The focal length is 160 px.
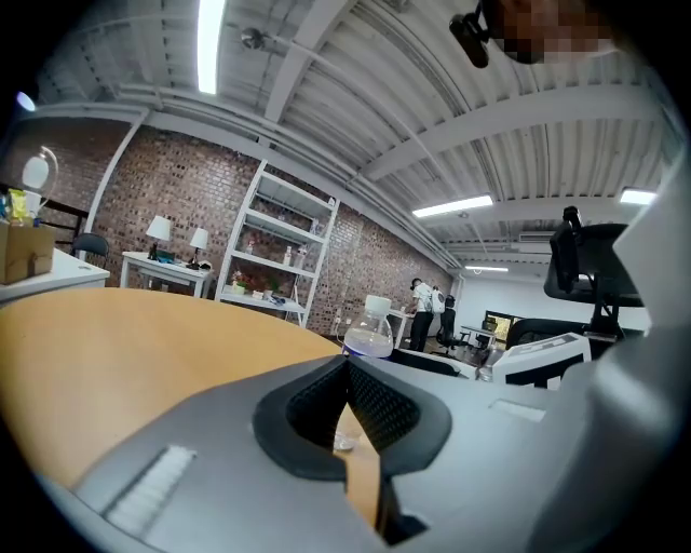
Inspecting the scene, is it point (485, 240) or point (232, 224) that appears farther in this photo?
point (485, 240)

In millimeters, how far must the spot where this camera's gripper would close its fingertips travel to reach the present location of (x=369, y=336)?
83

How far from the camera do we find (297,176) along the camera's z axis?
215.7 centimetres

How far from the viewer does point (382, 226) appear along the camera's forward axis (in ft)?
10.383

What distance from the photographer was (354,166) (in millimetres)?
2443

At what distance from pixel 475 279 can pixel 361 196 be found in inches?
179.61

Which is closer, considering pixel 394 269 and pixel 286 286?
pixel 286 286

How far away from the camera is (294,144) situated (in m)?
1.716

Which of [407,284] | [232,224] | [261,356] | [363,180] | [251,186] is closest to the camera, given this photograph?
[261,356]

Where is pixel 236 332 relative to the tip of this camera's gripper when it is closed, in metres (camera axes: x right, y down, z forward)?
(-0.377, 0.148, 0.384)

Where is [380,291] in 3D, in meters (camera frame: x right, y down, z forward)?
(0.780, 0.335, 3.275)

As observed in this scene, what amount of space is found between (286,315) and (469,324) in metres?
5.352

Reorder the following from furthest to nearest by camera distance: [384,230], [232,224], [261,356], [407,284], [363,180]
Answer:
1. [407,284]
2. [384,230]
3. [363,180]
4. [232,224]
5. [261,356]

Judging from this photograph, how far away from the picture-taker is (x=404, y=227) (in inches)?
128.31

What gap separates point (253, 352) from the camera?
0.413 m

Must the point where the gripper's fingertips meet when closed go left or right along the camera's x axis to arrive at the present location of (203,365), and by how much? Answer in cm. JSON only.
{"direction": "left", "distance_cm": 32.3}

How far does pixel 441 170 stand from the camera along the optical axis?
1.537m

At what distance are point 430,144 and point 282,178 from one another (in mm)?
1960

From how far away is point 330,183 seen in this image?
96.87 inches

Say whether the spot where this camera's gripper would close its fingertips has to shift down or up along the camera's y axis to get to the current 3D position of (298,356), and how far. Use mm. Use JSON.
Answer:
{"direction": "down", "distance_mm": 207}

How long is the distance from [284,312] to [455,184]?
326.8cm

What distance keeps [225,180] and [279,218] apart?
3.028 ft

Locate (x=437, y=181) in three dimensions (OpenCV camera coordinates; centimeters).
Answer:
(153.6, -150.2, 219.4)

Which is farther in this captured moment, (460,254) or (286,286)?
(460,254)

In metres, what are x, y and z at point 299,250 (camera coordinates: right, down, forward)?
(-0.489, -0.283, 1.802)

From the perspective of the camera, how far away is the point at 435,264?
14.929ft

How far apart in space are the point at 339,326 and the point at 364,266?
1185 millimetres
